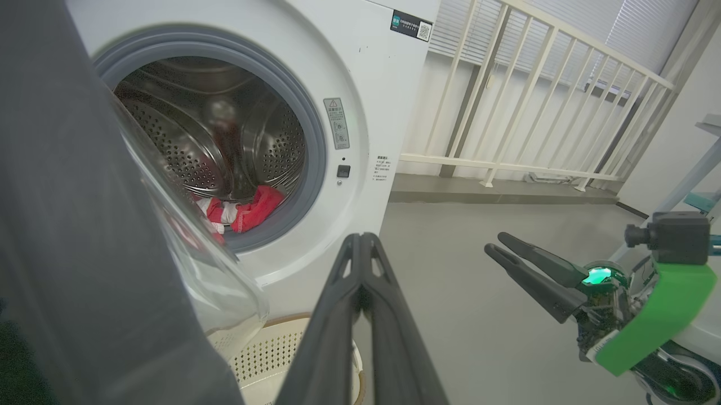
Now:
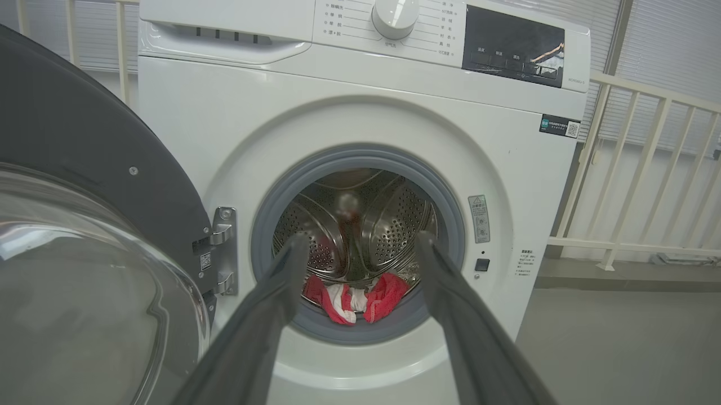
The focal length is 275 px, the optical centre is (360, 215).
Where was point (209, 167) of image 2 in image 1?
out of view
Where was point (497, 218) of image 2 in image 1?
[354, 124]
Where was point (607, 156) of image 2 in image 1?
[499, 81]
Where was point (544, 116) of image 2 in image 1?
[395, 12]
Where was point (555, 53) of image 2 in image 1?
out of view
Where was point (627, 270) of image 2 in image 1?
[502, 187]
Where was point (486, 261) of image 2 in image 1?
[347, 167]
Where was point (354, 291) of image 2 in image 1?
[226, 205]
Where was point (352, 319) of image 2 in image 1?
[220, 230]
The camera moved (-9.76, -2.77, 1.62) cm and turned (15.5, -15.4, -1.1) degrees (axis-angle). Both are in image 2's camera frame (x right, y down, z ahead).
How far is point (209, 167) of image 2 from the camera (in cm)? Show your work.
Same point in image 1: out of view, so can't triangulate
Depth: about 34.1 cm
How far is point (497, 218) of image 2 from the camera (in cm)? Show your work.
Same point in image 1: (354, 124)
Lens distortion: small
Without the rotation = (354, 124) rotated by (-15.5, 15.4, 1.1) degrees = (429, 201)
Shift in x = 429 - 497 = -68 px
Pixels from centre = 429 - 360 = 69 px
Depth = (focal length * move right - pixels from centre * move ahead) / shift = (275 * (-9.76) - 69 * 1.62) / (-68) = (-2684 - 111.78) / (-68) = -2795.78 / (-68) = 41.1 cm
